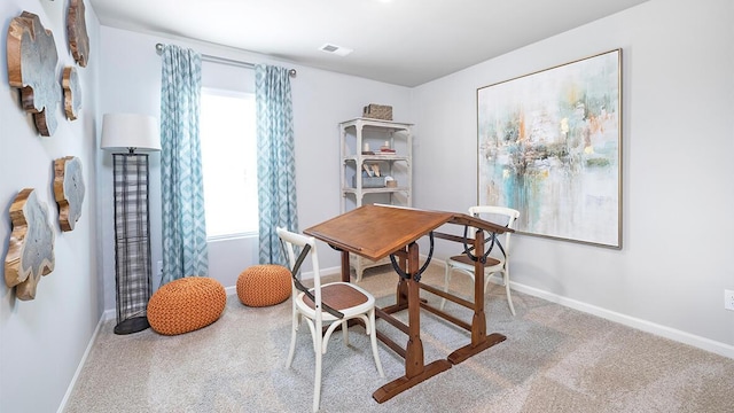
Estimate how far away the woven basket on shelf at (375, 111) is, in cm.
401.6
